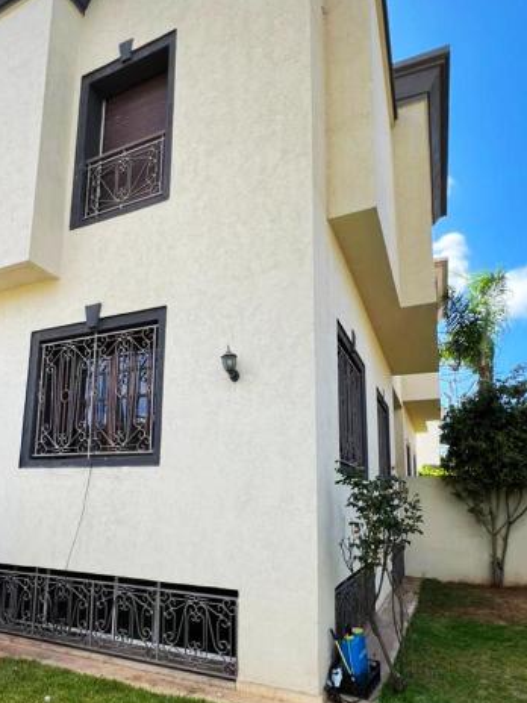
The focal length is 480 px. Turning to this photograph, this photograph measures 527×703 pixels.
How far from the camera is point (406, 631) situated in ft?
20.5

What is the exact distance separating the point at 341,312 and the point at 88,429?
3.41 metres

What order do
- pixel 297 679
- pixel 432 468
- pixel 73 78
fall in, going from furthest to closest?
1. pixel 432 468
2. pixel 73 78
3. pixel 297 679

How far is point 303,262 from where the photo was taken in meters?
4.88

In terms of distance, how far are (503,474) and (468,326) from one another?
23.3 feet

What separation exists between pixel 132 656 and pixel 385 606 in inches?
180

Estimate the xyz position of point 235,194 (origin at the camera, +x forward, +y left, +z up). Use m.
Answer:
(5.45, 0.33, 1.60)

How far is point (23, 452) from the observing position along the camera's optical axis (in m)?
5.72

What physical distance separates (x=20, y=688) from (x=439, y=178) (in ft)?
37.0

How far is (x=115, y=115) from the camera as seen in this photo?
728 centimetres

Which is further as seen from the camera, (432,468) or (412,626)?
(432,468)

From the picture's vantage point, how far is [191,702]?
359 cm

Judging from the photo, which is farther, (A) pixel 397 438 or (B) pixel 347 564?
(A) pixel 397 438

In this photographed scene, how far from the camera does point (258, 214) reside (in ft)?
17.2

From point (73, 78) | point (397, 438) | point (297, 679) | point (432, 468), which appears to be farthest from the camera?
point (432, 468)

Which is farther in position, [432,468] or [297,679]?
[432,468]

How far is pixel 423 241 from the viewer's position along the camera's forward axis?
8298 mm

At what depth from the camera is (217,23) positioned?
6318 millimetres

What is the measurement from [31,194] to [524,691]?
7644 millimetres

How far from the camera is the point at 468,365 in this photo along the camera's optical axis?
654 inches

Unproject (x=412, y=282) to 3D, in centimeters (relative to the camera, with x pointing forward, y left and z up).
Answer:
(821, -231, 100)

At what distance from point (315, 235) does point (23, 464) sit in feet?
14.3

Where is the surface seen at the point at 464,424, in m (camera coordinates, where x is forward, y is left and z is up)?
(10.83, -4.29, -1.69)
